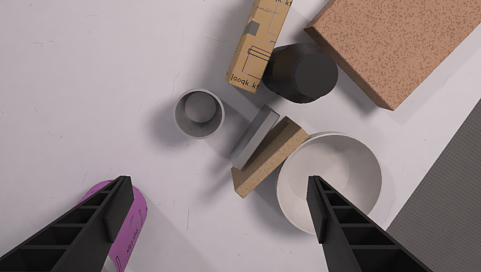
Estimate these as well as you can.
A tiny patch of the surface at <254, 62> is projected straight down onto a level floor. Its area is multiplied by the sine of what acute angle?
90°
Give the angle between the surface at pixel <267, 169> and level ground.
0°
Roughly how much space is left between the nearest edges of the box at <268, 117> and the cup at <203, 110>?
1 in
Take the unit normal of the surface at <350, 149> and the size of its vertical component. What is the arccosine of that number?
47°
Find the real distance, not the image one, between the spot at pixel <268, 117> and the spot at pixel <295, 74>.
3 in
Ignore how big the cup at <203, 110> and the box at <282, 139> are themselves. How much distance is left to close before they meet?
2 in
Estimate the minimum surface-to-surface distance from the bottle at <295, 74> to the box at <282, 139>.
1 in
